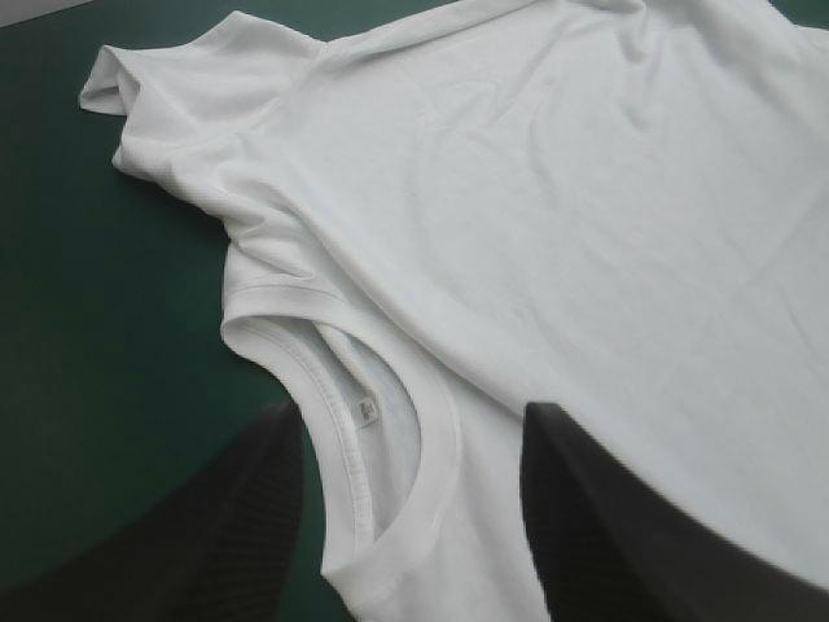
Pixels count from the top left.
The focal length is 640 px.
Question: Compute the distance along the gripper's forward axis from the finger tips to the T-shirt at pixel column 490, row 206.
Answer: ~0.338 m

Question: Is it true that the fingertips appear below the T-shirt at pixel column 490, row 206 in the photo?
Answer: yes

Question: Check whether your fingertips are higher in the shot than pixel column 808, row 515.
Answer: yes

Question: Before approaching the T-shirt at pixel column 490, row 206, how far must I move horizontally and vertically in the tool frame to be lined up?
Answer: 0.059 m to the right and 0.040 m down

